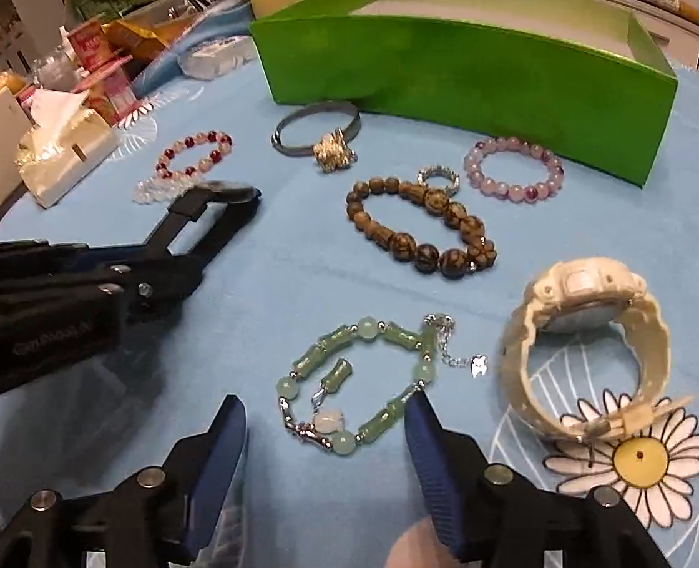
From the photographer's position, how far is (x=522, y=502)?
6.2cm

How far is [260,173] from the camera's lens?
0.222m

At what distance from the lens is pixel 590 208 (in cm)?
16.9

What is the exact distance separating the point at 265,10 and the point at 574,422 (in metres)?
0.516

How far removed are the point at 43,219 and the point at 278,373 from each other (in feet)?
0.907

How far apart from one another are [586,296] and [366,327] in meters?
0.080

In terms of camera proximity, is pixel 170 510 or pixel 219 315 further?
pixel 219 315

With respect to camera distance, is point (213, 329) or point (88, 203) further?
point (88, 203)

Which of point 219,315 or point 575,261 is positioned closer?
point 575,261

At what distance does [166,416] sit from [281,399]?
5.0 centimetres

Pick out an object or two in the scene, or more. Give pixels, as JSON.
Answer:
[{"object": "green bead bracelet", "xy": [363, 374]}]

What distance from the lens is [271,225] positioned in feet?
0.627

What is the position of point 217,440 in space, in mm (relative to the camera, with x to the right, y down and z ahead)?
(-32, 38, 85)

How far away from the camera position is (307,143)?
0.234 metres

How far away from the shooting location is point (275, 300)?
162 mm

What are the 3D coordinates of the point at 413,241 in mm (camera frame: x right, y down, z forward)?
(27, -18, 160)

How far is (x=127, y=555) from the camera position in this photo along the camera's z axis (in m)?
0.044

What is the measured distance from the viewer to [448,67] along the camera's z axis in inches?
7.51
